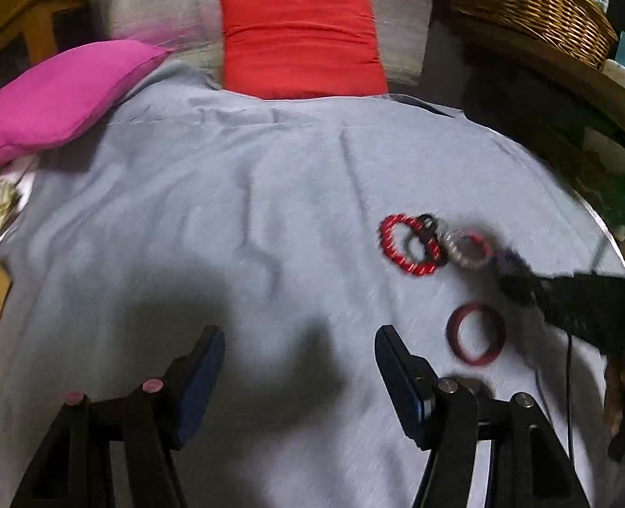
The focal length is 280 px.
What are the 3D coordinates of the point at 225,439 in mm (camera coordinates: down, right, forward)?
(109, -50, 135)

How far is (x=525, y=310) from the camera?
0.632ft

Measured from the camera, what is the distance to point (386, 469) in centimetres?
12.4

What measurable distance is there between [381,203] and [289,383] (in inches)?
7.45

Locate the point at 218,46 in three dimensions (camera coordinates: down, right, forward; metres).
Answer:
(-0.607, -0.263, 0.628)

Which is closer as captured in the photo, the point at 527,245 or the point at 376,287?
the point at 376,287

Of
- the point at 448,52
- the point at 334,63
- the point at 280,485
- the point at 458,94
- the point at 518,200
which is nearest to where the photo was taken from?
the point at 280,485

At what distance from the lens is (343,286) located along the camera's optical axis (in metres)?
0.21

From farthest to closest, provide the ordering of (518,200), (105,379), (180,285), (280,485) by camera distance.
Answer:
1. (518,200)
2. (180,285)
3. (105,379)
4. (280,485)

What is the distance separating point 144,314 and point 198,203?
0.420 feet

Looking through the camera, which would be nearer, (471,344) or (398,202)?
(471,344)

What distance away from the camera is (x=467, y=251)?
0.762ft

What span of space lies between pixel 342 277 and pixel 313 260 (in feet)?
0.09

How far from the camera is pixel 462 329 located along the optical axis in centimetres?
18.2

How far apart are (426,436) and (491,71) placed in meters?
1.12

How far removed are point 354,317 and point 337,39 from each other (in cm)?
66.9

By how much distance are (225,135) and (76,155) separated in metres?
0.25

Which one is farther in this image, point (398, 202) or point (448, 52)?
point (448, 52)

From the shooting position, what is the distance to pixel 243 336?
179 mm

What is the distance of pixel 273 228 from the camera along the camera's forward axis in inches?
9.58

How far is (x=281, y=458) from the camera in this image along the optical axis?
0.13 meters

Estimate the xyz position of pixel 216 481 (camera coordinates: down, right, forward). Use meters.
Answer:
(0.131, -0.053, 0.117)

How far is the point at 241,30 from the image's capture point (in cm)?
52.9
